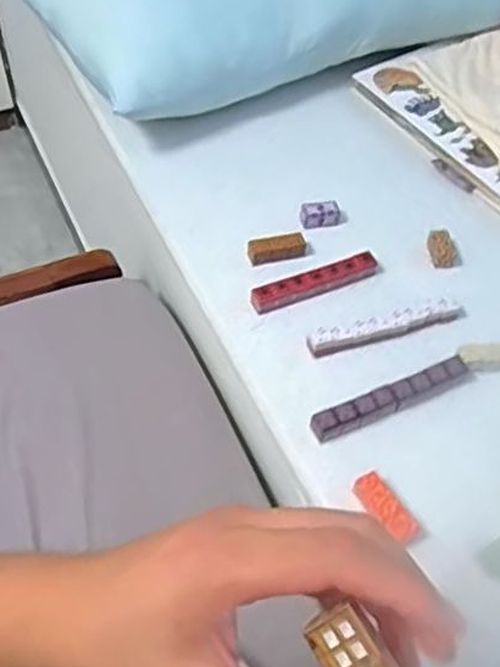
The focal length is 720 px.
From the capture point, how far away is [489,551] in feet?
1.962

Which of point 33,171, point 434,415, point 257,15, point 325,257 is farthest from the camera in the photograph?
point 33,171

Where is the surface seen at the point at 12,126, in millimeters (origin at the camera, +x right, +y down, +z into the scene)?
(-755, -661, 2270)

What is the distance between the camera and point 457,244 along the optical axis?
0.828 m

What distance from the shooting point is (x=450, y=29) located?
1.041 metres

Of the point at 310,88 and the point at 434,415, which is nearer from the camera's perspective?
the point at 434,415

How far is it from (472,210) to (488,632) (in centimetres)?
50.0

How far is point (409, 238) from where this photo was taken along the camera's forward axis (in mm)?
832

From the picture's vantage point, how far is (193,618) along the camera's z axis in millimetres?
263

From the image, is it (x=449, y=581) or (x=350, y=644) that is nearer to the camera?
(x=350, y=644)

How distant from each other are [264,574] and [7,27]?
7.138 ft

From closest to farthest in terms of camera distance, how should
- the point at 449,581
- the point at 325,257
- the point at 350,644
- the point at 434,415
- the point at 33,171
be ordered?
the point at 350,644
the point at 449,581
the point at 434,415
the point at 325,257
the point at 33,171

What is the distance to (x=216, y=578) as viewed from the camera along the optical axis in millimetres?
260

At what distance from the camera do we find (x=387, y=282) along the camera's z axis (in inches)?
31.42

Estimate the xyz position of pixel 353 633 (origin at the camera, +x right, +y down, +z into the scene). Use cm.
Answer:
(3.6, 10.5, 25.3)

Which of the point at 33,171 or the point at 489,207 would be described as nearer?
the point at 489,207

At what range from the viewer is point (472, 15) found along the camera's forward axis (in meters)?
1.042

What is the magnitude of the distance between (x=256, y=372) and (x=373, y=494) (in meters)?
0.183

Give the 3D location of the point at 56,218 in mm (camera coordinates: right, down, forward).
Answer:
(-545, -324, 2016)

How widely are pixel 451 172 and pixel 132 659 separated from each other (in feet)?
2.585

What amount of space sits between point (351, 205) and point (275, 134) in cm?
16.3

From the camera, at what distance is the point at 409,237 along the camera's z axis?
83.2cm

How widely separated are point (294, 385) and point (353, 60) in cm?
55.6
